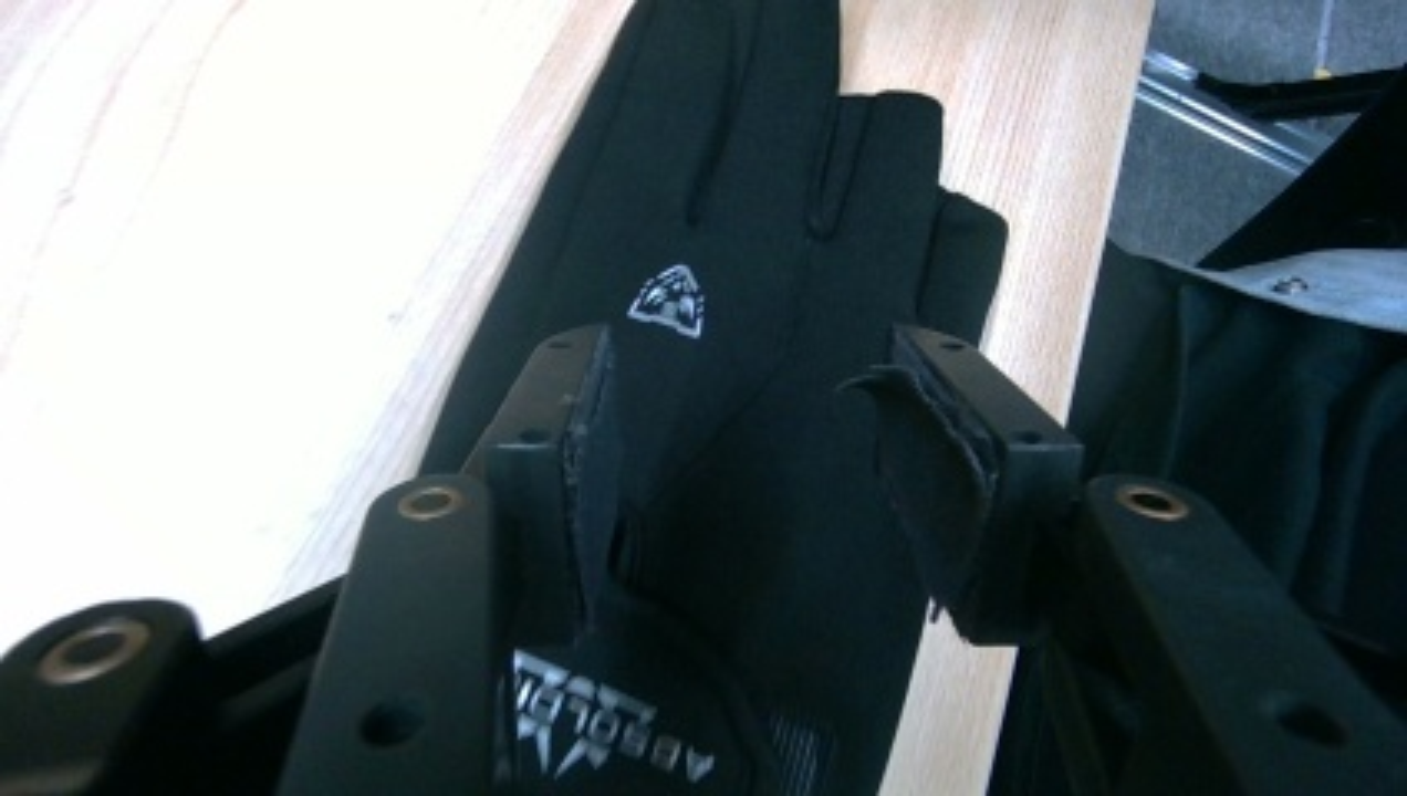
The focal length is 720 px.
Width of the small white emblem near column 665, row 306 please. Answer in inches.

About 0.5 in

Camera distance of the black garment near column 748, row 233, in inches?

About 6.3 in

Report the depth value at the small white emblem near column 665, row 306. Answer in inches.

About 5.9 in

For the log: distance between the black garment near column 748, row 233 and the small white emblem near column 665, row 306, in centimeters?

About 2.7 cm

